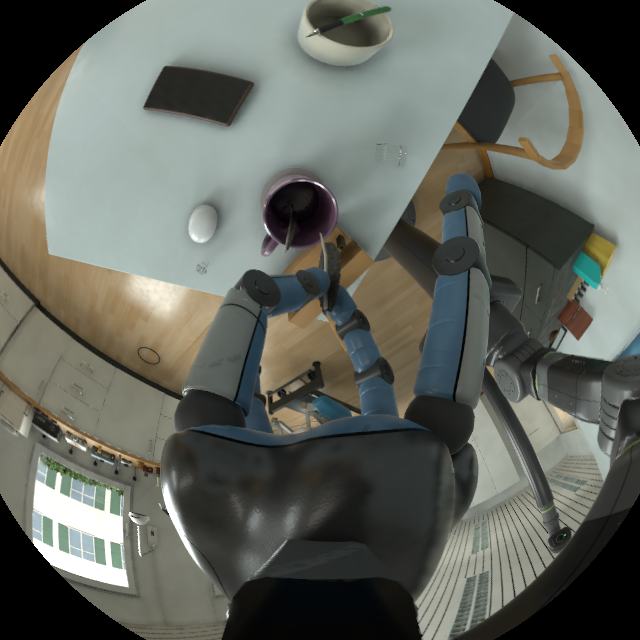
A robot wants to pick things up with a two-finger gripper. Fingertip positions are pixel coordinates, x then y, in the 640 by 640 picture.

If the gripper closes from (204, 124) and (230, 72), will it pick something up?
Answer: Yes

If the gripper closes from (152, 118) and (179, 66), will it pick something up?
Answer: No

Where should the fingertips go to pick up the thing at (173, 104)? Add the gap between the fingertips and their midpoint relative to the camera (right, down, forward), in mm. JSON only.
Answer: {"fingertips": [[181, 120], [209, 68]], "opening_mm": 90, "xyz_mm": [-173, -313, 148]}

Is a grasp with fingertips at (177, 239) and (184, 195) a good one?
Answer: No

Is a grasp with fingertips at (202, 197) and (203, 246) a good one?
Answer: Yes

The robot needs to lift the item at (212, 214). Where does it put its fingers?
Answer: [[186, 216], [222, 229]]

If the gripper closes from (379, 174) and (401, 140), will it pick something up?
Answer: Yes

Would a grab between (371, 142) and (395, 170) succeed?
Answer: Yes

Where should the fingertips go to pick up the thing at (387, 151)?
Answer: [[370, 172], [403, 139]]

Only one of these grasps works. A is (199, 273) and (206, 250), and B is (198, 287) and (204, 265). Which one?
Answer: A

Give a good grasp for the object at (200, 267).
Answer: [[195, 258], [214, 268]]

